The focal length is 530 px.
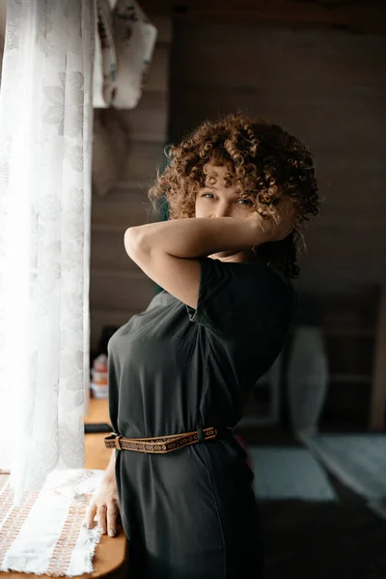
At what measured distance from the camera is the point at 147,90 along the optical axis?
7.54ft

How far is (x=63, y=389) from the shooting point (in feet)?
2.95

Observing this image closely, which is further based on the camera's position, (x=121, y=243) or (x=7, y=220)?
(x=121, y=243)

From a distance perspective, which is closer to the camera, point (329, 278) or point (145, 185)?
point (145, 185)

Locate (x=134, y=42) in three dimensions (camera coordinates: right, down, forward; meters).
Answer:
(-0.19, -0.81, 1.74)

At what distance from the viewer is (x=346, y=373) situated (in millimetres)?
3574

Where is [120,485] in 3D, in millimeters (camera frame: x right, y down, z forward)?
(-130, 350, 942)

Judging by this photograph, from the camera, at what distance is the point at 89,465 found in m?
1.22

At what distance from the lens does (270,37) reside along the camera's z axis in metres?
2.62

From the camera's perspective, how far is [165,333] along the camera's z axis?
3.01 feet

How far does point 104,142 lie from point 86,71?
941 millimetres

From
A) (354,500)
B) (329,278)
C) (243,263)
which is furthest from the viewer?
(329,278)

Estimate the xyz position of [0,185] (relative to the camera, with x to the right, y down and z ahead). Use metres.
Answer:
(-0.31, -0.17, 0.86)

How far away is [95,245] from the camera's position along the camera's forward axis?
235 cm

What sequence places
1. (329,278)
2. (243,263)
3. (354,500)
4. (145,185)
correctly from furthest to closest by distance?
1. (329,278)
2. (354,500)
3. (145,185)
4. (243,263)

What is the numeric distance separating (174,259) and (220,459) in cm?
37

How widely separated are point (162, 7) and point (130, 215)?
959 mm

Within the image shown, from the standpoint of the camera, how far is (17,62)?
2.82 feet

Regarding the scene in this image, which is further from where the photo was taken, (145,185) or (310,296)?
(310,296)

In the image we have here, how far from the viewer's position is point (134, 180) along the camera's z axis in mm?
2322

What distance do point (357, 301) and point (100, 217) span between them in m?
1.98

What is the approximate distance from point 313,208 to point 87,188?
0.57 metres

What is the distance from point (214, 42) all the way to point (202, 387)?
7.22 feet
